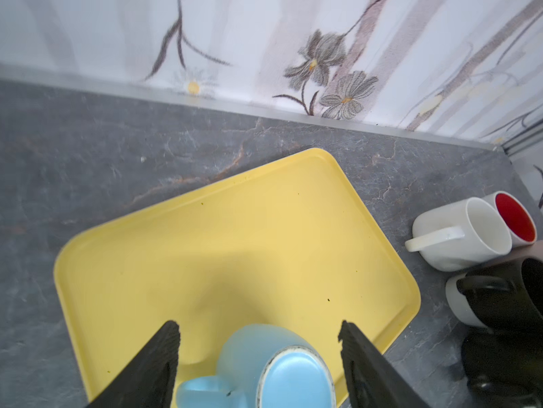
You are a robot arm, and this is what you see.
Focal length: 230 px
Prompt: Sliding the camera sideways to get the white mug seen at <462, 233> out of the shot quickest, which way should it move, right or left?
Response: left

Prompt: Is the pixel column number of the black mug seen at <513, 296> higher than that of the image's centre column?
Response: yes

